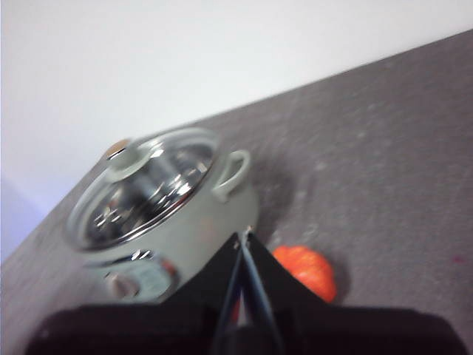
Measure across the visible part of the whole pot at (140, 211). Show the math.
Real size ~ 21.4 cm
Edge pixels: (86, 264), (227, 151)
Apparent size = sqrt((227 - 86)**2 + (264 - 151)**2) = 181 px
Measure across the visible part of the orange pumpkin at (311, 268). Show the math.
Real size ~ 6.8 cm
Edge pixels: (282, 245), (335, 288)
Apparent size = sqrt((335 - 282)**2 + (288 - 245)**2) = 68 px
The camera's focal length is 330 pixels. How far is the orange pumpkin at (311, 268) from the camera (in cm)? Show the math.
Distance = focal length * real size / apparent size = 330 * 6.8 / 68 = 33.0 cm
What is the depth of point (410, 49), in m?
0.703
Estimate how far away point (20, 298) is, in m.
0.641
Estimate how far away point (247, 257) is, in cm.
10.7
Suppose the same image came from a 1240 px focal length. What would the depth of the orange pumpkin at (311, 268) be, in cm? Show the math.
Distance = focal length * real size / apparent size = 1240 * 6.8 / 68 = 124.0 cm
